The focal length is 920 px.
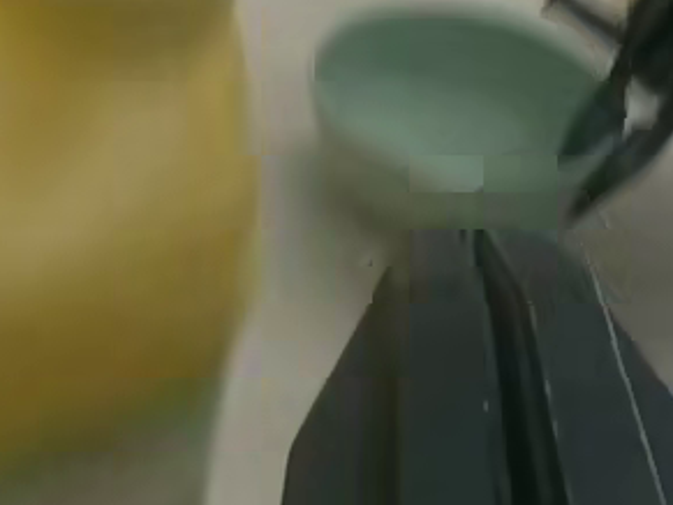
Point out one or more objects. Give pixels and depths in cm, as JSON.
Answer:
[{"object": "bowl", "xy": [445, 110], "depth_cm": 40.9}]

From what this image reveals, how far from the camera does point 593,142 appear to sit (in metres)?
0.36

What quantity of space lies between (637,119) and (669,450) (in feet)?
1.18

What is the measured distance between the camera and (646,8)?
0.34 metres

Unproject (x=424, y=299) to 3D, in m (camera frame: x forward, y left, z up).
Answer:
(0.073, -0.007, -0.004)

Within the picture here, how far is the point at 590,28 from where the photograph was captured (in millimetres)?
377

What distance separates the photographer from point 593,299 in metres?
0.07

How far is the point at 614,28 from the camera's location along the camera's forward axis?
36.8 centimetres

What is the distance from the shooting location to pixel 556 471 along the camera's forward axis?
0.06m

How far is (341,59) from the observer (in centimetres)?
38.8

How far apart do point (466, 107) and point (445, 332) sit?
0.35 metres

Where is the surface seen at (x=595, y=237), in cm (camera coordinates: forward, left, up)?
(37.0, -10.7, 0.6)

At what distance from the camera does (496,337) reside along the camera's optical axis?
0.07 metres
